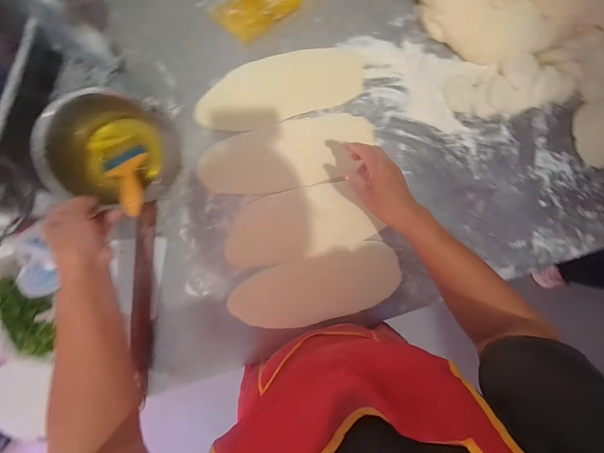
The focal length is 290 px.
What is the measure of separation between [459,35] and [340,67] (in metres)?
0.249

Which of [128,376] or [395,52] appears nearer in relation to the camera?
[128,376]

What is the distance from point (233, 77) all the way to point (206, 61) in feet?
0.247

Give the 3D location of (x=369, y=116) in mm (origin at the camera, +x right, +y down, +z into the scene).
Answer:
(137, -223, 599)

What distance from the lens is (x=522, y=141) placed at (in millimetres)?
623

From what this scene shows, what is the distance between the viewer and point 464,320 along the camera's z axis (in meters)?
0.399

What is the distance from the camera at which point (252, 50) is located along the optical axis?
59.7 cm

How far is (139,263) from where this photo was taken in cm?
53.8

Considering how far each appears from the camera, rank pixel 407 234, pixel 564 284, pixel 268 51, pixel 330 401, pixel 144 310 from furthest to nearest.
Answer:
1. pixel 564 284
2. pixel 268 51
3. pixel 144 310
4. pixel 407 234
5. pixel 330 401

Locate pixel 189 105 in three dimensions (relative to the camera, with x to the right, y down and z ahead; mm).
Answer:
(-224, -243, 589)

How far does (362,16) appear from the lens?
635 mm

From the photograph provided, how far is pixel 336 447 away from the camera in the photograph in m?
0.225

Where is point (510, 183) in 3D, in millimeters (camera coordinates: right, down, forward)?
(438, -92, 621)

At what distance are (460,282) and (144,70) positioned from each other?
2.212ft

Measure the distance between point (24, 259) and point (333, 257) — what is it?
1.621 feet

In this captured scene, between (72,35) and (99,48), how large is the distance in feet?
0.135

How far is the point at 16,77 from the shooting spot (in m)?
0.450

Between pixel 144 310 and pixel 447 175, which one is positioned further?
pixel 447 175

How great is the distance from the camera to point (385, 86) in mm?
608

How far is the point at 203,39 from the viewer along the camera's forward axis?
59.1cm

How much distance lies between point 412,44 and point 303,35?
227mm

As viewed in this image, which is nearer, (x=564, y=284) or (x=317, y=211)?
(x=317, y=211)

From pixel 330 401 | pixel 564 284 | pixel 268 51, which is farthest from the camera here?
pixel 564 284
